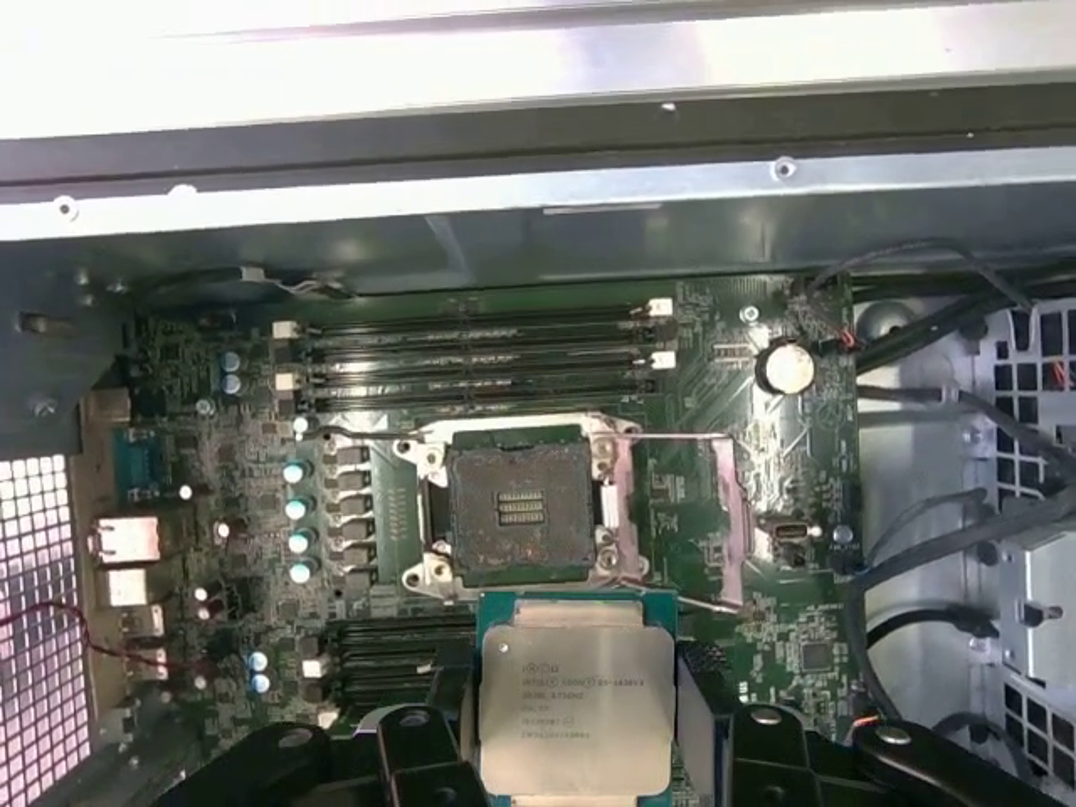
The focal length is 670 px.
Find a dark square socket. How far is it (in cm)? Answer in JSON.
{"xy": [518, 500], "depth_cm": 27.8}
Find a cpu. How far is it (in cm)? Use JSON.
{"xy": [579, 690], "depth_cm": 14.3}
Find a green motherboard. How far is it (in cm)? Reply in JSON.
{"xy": [221, 490], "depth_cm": 28.0}
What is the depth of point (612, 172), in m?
0.128
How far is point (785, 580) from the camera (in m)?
0.284
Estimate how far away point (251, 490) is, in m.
0.281
